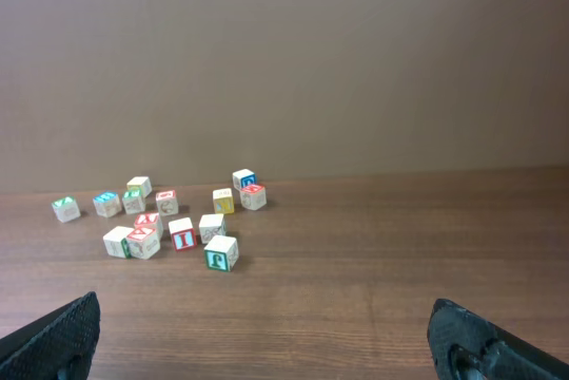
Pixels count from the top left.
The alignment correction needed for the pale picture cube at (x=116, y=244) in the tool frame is 194 mm to the left and 177 mm down.
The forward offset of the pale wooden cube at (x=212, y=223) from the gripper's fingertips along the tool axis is 325 mm.
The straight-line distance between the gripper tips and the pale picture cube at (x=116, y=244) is 397 mm.
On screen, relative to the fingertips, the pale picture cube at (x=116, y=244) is higher.
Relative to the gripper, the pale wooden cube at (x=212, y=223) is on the left.
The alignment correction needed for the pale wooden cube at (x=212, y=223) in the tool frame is 72 mm to the left and 160 mm down.
